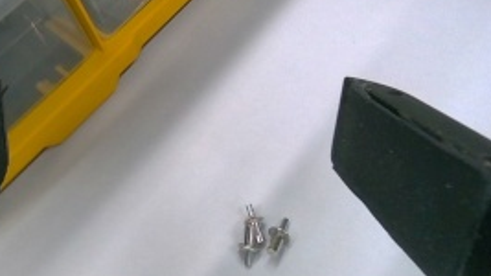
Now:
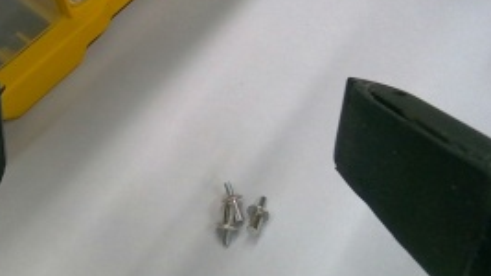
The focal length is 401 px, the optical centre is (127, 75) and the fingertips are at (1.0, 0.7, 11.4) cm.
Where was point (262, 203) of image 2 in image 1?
[283, 225]
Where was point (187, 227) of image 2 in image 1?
[210, 248]
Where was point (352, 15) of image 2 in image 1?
[383, 28]
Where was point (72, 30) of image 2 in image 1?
[104, 61]
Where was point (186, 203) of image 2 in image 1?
[210, 225]
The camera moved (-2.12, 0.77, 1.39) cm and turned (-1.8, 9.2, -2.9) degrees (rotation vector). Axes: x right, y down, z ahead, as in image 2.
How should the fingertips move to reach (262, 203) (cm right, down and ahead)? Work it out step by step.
In image 1: (283, 225)
Lens distortion: small
Corrected for the turn = (283, 225) rotated by (1.8, -9.2, 2.9) degrees = (205, 210)
Shift in x = 205 - 262 = -57 px
Pixels from centre = 205 - 127 = 78 px
Depth = (focal length * move right - pixels from centre * move ahead) / shift = (401 * (-2.12) - 78 * 1.39) / (-57) = (-850.12 - 108.42) / (-57) = -958.54 / (-57) = 16.8 cm
Right of the camera = (x - centre x) * depth / focal length = (262 - 127) * 16.8 / 401 = 5.7 cm
Down from the camera = (y - centre y) * depth / focal length = (203 - 75) * 16.8 / 401 = 5.4 cm
Offset = (right, down, depth) - fingertips = (5.7, 5.4, 16.8) - (1.0, 0.7, 11.4) = (4.7, 4.7, 5.4) cm
Between the fingers? no
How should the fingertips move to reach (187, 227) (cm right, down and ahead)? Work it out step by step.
In image 1: (210, 248)
Lens distortion: small
Corrected for the turn = (210, 248) rotated by (1.8, -9.2, 2.9) degrees = (136, 233)
Shift in x = 136 - 187 = -51 px
Pixels from centre = 136 - 127 = 9 px
Depth = (focal length * move right - pixels from centre * move ahead) / shift = (401 * (-2.12) - 9 * 1.39) / (-51) = (-850.12 - 12.51) / (-51) = -862.63 / (-51) = 16.9 cm
Right of the camera = (x - centre x) * depth / focal length = (187 - 127) * 16.9 / 401 = 2.5 cm
Down from the camera = (y - centre y) * depth / focal length = (227 - 75) * 16.9 / 401 = 6.4 cm
Offset = (right, down, depth) - fingertips = (2.5, 6.4, 16.9) - (1.0, 0.7, 11.4) = (1.5, 5.7, 5.5) cm
Between the fingers? no
